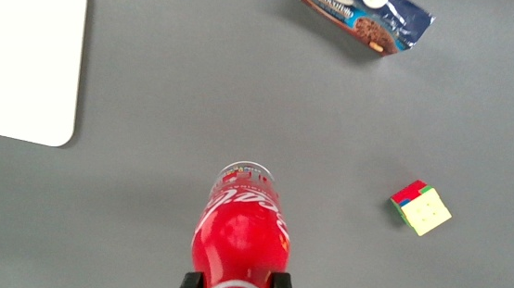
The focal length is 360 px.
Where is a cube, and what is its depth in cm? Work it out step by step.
Pixel: (419, 204)
Opposite edges: (407, 186), (434, 227)
Size in pixels = sqrt((434 - 407)^2 + (227 - 186)^2) = 49 px
True size: about 7.5 cm
Distance from the camera = focal length * true size / size in pixels = 360 * 7.5 / 49 = 55.1 cm
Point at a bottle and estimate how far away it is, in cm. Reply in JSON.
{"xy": [239, 244], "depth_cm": 16.3}
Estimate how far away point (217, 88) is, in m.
0.566
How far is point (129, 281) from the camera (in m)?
0.642
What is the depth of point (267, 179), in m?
0.266
